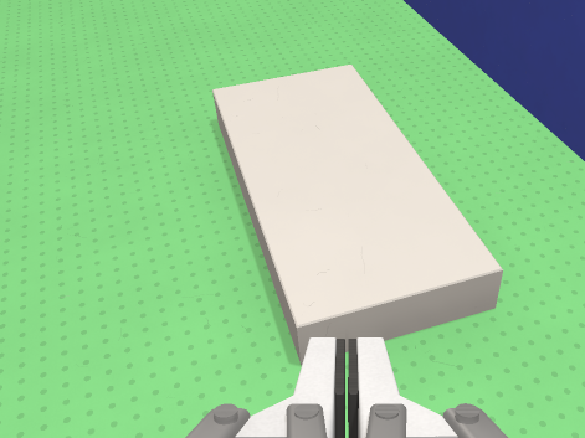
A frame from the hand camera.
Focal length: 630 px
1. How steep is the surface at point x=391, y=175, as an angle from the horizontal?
0 degrees
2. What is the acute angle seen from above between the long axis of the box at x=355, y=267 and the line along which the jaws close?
71 degrees
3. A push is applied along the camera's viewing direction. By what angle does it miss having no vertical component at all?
41 degrees
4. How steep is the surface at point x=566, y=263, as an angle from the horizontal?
0 degrees
